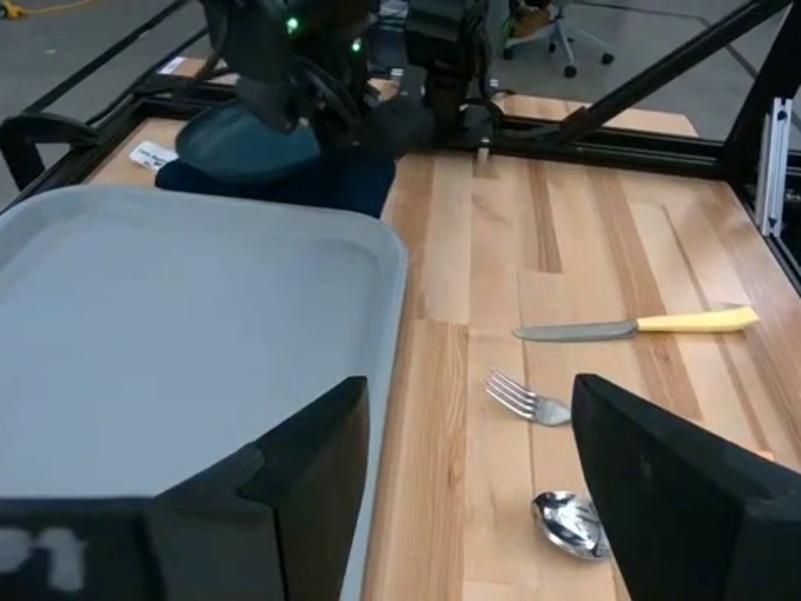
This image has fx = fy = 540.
Input: If a right-to-left scan line sweeps across the photo, does it pass the gripper before or after the handle?
Output: After.
Input: Suppose a robot must pull the handle, not push it, so it lines up with the image centre. Which side of the handle should the gripper hold, right or left?
Output: Left.
